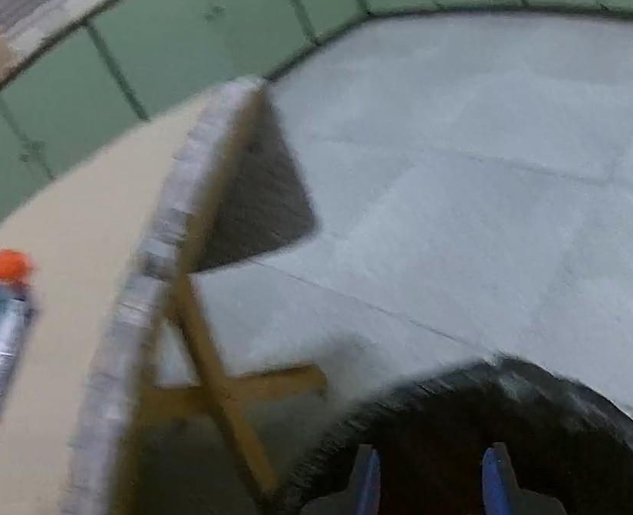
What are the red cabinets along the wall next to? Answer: The cabinets are green, not red, and they stand along the edge of the floor.
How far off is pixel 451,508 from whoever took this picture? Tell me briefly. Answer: Looks like 17.7 inches.
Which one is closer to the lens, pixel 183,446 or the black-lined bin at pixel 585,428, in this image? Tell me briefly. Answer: The black-lined bin at pixel 585,428 is nearer.
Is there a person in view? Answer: No, no person is visible.
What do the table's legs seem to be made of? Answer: They seem to be made of wood.
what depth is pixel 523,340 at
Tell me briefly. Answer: Around 28.1 inches.
